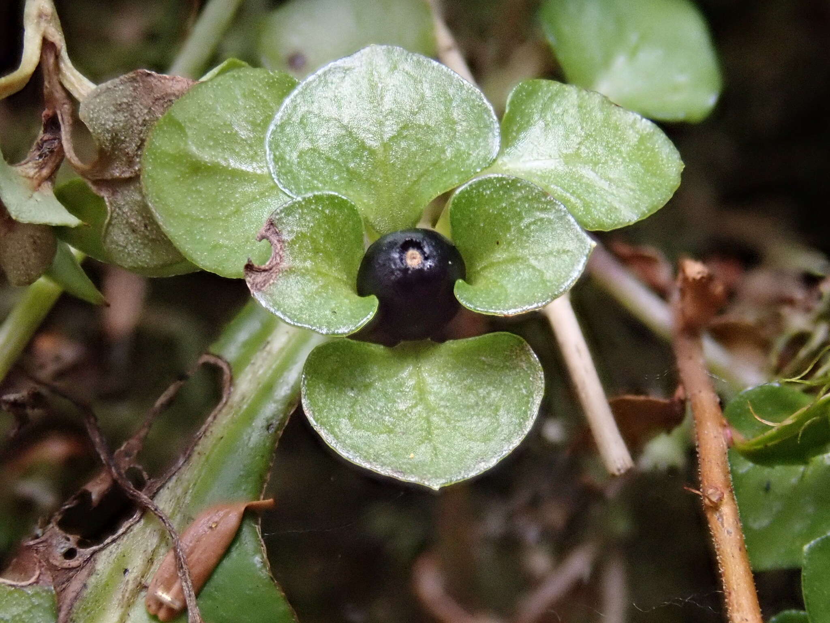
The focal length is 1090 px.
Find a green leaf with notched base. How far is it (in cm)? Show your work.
Location: (424, 404)
Edges: (303, 406), (540, 400)
Span in the image = √((540 − 303)² + (406 − 400)²) = 237 px
Actual span ≈ 1.3 cm
Depth = focal length × actual span ÷ span in the image = 1090 × 1.3 ÷ 237 = 6.0 cm
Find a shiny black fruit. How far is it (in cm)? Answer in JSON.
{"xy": [411, 282], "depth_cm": 6.2}
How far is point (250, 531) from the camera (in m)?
0.07
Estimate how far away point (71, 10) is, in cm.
9.2
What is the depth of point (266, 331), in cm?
7.5
